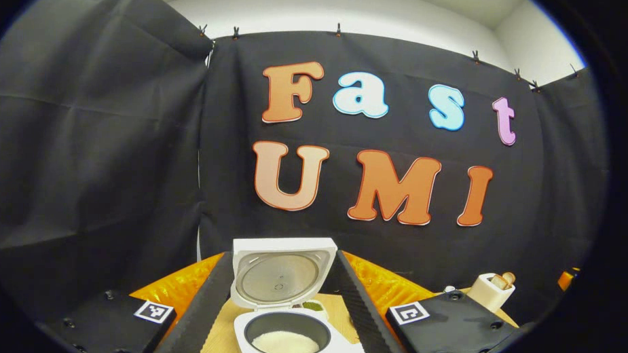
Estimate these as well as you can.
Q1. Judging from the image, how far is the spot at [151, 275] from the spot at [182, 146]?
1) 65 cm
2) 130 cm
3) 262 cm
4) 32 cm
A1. 1

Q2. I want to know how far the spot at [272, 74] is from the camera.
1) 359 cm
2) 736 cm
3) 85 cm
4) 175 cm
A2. 3

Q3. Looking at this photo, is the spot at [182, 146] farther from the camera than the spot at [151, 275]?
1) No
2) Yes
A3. 2

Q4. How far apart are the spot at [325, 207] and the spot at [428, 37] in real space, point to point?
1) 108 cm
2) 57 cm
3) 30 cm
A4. 1

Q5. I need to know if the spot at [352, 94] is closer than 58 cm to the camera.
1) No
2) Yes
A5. 1

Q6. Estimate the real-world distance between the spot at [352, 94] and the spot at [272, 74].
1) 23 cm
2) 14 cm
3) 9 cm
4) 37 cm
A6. 4

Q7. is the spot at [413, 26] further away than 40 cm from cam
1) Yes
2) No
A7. 1

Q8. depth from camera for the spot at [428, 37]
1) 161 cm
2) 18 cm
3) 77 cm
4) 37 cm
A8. 3

